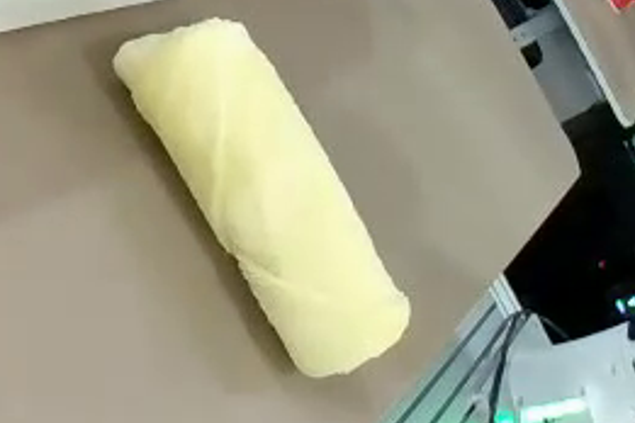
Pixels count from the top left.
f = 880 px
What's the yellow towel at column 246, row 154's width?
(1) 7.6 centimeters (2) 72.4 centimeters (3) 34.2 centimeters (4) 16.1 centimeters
1
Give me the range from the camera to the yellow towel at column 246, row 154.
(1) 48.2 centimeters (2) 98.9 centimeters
1
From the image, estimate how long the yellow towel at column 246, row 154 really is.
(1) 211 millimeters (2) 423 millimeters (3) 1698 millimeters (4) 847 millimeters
1
